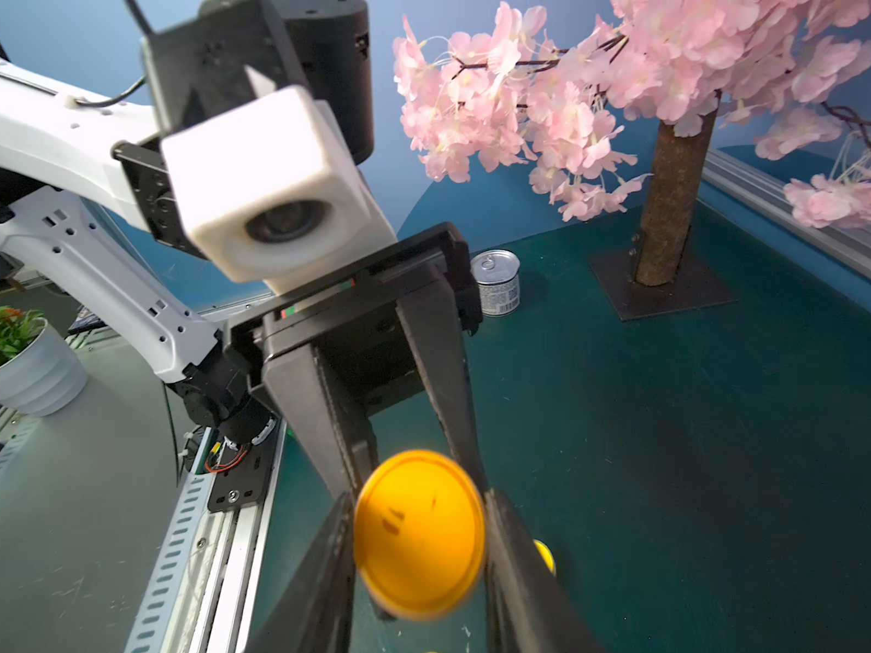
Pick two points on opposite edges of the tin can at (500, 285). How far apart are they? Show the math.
Physical size ≈ 9.9 cm
Endpoints: (491, 249), (507, 313)
Apparent size = √((507 − 491)² + (313 − 249)²) = 66 px
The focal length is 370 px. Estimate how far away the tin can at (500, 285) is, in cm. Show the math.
Depth = focal length × physical size ÷ apparent size = 370 × 9.9 ÷ 66 = 55.5 cm
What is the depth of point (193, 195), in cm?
6.4
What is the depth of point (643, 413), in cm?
40.6
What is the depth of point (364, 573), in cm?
8.4
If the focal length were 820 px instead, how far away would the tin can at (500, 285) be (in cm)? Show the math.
Depth = focal length × physical size ÷ apparent size = 820 × 9.9 ÷ 66 = 123.0 cm
